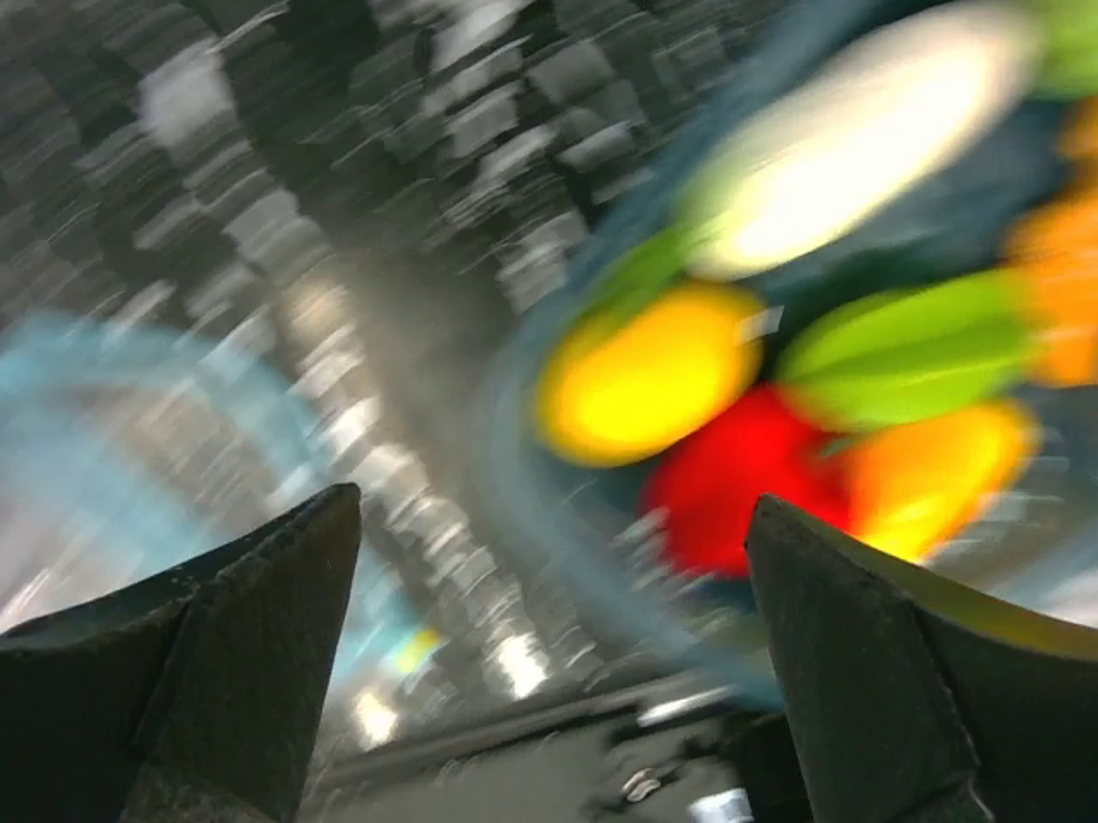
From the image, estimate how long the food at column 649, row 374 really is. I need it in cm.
9.8 centimeters
